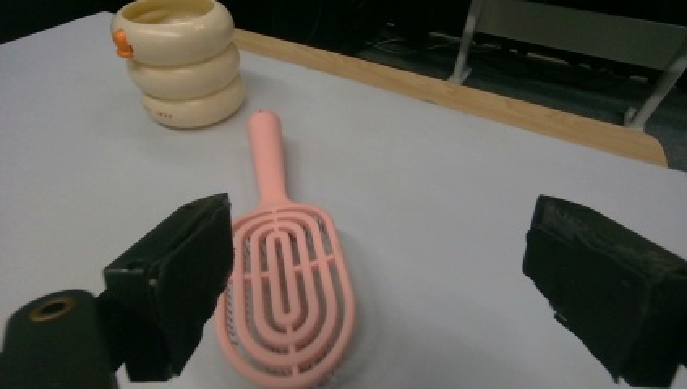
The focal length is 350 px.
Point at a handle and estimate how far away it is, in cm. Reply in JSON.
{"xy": [263, 122], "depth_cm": 29.9}
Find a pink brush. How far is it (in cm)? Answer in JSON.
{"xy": [284, 318], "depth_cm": 18.3}
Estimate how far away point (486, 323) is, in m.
0.21
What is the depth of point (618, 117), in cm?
150.1
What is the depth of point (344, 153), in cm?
32.8
